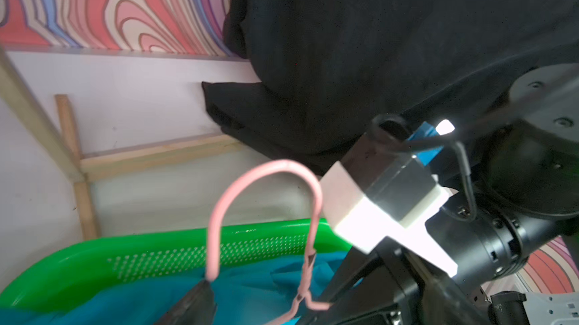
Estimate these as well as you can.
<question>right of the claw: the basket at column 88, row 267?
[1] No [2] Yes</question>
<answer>1</answer>
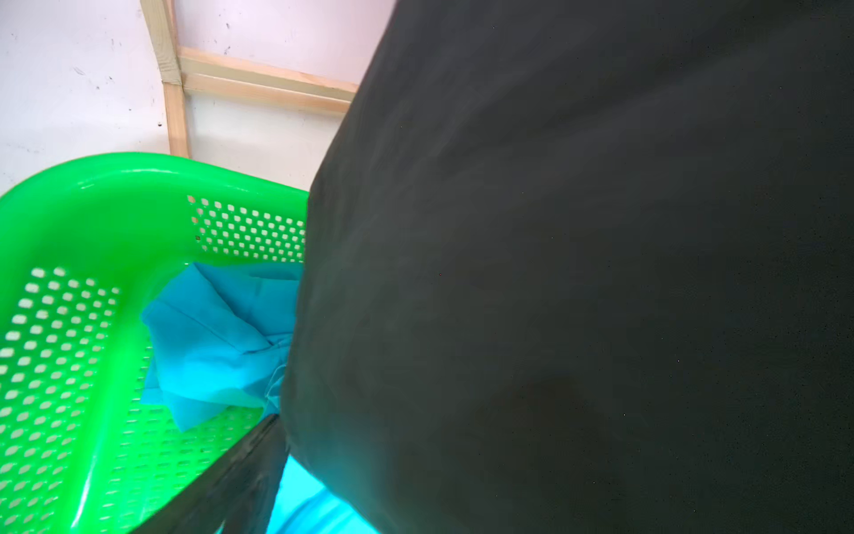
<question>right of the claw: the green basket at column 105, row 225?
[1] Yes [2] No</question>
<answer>2</answer>
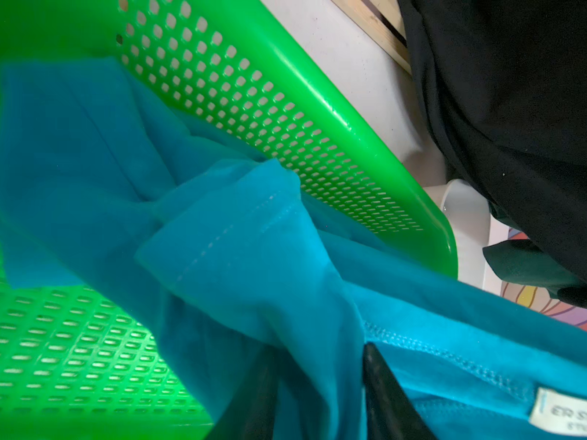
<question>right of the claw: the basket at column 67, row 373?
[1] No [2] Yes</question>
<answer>1</answer>
